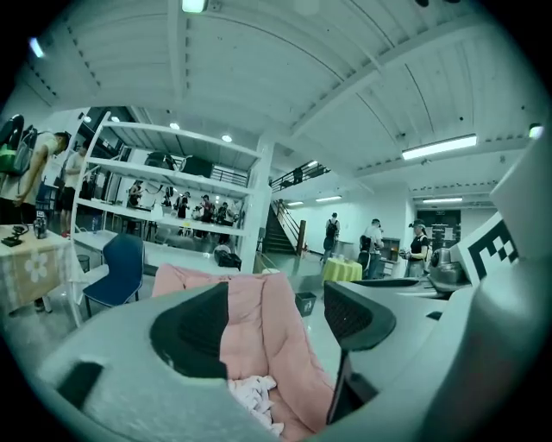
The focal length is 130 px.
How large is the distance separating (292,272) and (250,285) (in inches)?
80.93

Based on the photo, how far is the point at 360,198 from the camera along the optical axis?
3.67m

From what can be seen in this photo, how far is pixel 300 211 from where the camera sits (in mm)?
5804

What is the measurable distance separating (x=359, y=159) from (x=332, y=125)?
3.683 ft

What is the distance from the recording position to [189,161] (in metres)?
0.99

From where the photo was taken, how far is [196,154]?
134.3cm

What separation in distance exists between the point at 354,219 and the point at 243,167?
366.1 centimetres

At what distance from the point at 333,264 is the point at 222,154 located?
2.07 metres

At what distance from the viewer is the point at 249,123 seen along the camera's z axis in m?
1.71

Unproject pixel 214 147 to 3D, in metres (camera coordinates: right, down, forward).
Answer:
(-0.627, -0.727, 1.157)

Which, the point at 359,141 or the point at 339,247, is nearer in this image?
the point at 359,141

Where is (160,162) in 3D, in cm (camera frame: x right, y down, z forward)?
(-117.4, -56.9, 100.8)

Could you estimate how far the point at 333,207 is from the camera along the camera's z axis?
4.49 metres

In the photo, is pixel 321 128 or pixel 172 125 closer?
pixel 321 128

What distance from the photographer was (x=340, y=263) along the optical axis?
5.649 ft

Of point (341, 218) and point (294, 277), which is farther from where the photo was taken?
point (341, 218)

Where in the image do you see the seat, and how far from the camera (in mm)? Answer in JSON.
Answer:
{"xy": [258, 319], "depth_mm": 504}

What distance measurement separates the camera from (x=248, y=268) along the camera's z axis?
5.246 ft
